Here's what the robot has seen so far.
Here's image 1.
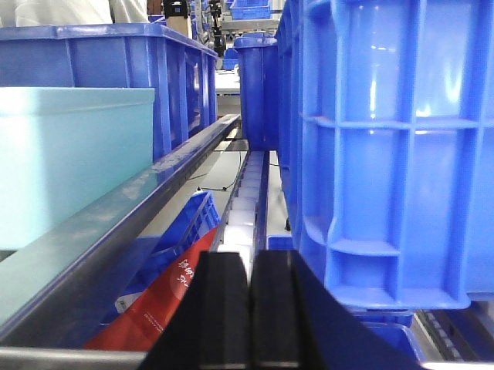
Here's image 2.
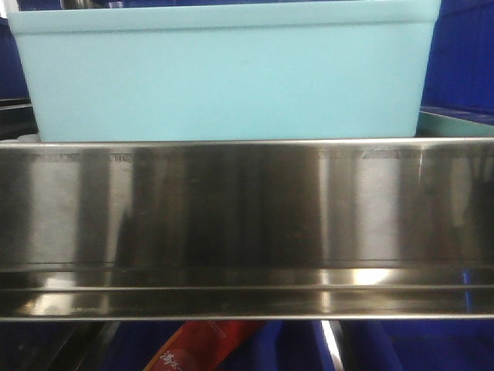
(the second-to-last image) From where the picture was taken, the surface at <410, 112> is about 0.174m away.
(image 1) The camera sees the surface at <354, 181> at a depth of 0.188m.
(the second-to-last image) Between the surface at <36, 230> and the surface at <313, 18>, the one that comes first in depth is the surface at <313, 18>.
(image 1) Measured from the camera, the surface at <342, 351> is 0.069m away.
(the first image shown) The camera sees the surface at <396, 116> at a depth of 0.175m.
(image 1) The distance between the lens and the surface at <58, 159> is 0.264m.
